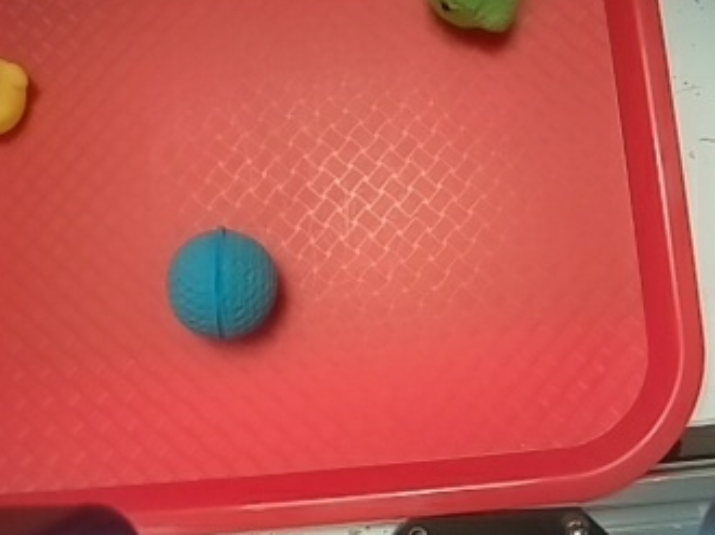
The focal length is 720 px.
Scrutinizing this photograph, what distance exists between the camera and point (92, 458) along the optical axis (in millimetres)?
297

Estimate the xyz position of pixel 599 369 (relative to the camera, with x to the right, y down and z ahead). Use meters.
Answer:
(0.098, 0.041, 0.286)

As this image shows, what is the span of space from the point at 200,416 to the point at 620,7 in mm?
243

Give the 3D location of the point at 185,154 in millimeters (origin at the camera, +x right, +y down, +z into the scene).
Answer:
(-73, -48, 307)

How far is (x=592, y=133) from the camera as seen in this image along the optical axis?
0.296 m

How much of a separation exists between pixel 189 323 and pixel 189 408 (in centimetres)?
3.9

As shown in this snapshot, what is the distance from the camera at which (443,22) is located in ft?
1.001

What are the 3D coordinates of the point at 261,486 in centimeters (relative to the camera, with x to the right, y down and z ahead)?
(-3.9, 8.7, 28.5)

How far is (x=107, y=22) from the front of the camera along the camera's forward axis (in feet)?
1.035

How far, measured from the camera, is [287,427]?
0.292m

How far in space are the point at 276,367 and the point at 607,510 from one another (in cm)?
14.8

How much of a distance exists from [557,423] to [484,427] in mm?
30

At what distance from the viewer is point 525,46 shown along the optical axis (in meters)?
0.301

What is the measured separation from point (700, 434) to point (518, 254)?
0.106 meters

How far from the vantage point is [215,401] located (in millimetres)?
295

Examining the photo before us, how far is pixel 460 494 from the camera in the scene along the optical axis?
269mm

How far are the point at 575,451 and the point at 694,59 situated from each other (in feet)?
0.568

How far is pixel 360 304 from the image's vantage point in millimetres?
296
